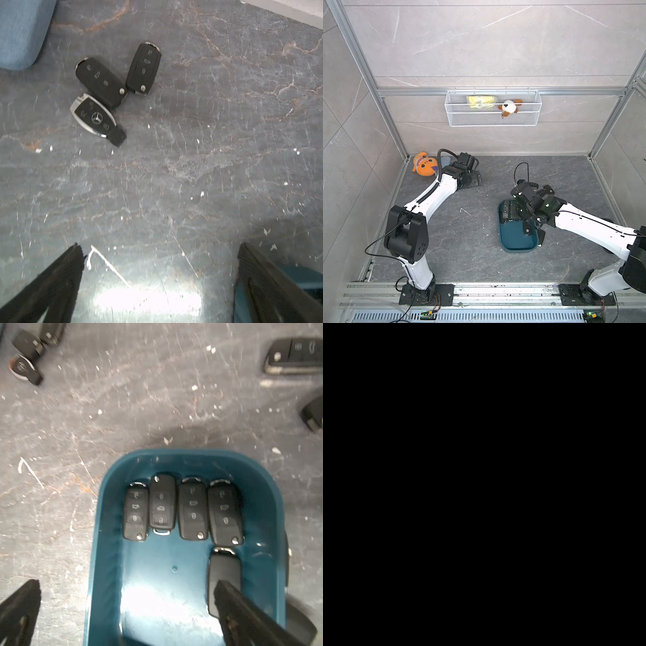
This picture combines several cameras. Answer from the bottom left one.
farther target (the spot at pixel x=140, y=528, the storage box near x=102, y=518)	spot at pixel x=140, y=528
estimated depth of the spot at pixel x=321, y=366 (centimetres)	22.5
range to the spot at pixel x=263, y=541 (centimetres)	18.1
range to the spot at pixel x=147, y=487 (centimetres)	23.2
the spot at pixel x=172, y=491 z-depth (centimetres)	22.3
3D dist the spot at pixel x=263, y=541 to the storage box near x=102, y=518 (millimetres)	154
